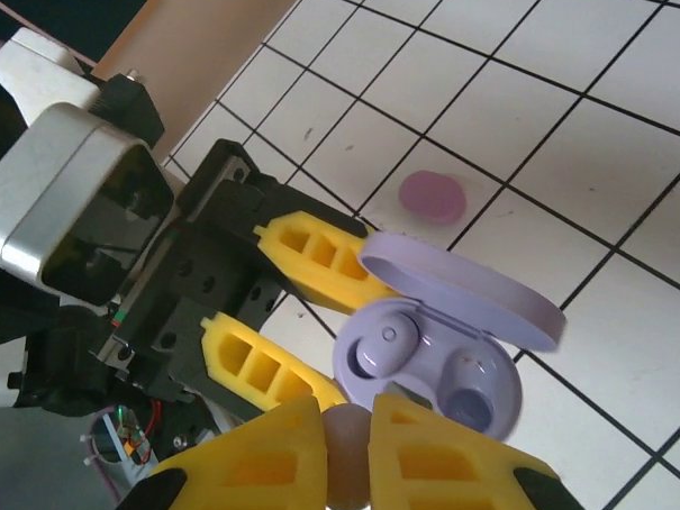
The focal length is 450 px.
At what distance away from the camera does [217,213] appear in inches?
6.34

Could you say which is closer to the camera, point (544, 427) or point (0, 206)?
point (0, 206)

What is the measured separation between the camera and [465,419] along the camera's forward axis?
0.421ft

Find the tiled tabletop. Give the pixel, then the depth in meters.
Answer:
[564, 85], 0.388 meters

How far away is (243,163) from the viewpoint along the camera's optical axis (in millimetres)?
183

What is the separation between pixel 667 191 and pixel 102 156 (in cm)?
37.2

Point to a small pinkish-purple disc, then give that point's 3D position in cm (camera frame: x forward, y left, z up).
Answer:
[432, 196], at (38.4, -7.9, 5.1)

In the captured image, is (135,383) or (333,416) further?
(135,383)

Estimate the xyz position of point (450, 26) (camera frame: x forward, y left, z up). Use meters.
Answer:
(0.468, -0.116, 0.242)

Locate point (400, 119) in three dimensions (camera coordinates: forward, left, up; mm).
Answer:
(457, -62, 139)

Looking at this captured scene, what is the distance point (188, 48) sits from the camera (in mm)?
622

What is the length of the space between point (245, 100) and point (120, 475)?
466 millimetres

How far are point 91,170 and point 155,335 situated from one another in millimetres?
71

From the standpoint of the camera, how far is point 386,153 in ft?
1.479

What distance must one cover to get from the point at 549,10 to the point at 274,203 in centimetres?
40.4

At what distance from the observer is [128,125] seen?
0.121 metres

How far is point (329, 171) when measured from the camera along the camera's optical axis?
1.564 ft

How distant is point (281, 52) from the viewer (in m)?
0.581

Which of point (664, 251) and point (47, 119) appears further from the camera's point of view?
point (664, 251)
